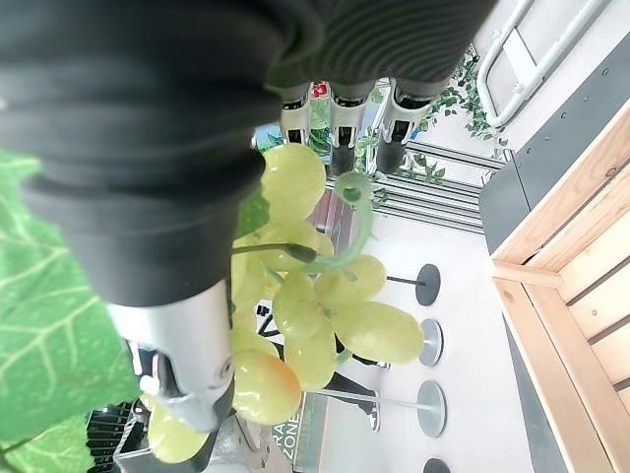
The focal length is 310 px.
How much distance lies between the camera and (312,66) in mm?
78

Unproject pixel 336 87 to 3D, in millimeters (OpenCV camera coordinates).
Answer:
(13, -60, 113)

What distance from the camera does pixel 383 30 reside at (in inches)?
2.69

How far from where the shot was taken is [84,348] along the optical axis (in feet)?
0.296

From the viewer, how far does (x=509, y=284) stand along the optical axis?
17.44 inches

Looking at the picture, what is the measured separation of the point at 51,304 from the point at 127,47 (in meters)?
0.076

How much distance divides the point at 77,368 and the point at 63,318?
0.049 ft

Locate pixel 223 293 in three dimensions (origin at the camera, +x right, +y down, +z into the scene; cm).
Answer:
(-1.9, 1.0, 7.7)

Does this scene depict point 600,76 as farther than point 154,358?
Yes

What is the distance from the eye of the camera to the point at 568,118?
595mm

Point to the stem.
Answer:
[359, 222]

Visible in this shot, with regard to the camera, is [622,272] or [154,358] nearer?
[154,358]

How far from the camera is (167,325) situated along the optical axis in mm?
69

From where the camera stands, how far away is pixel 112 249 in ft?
0.197

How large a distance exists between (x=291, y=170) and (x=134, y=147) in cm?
7.5

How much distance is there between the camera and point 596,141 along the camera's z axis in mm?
341

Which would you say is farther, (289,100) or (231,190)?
(289,100)

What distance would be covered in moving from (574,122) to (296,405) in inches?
29.82
